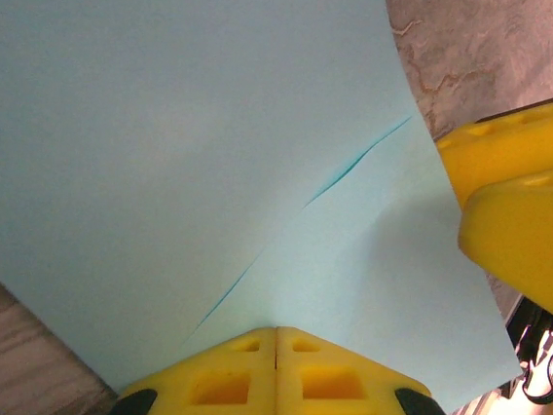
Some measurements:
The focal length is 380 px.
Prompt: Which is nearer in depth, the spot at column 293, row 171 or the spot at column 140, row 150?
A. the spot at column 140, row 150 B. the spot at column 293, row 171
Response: A. the spot at column 140, row 150

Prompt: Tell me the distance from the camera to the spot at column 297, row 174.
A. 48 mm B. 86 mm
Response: B. 86 mm

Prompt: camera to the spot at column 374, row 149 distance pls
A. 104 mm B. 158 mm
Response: A. 104 mm

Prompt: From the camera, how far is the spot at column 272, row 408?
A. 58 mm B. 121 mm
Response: A. 58 mm

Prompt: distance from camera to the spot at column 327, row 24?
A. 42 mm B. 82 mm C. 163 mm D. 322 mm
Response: B. 82 mm

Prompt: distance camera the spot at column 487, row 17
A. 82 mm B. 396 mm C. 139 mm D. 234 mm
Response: C. 139 mm

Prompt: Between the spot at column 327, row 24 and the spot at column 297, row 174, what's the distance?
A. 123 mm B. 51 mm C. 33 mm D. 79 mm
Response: C. 33 mm

